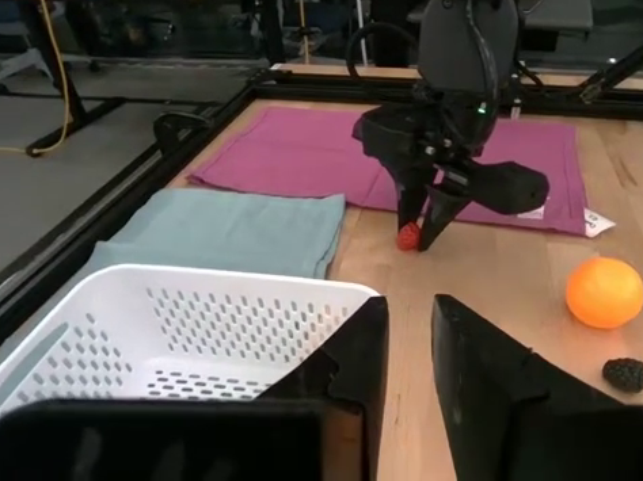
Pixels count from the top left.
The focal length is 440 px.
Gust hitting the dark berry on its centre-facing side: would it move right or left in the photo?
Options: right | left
right

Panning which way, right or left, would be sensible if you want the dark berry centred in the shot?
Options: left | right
right

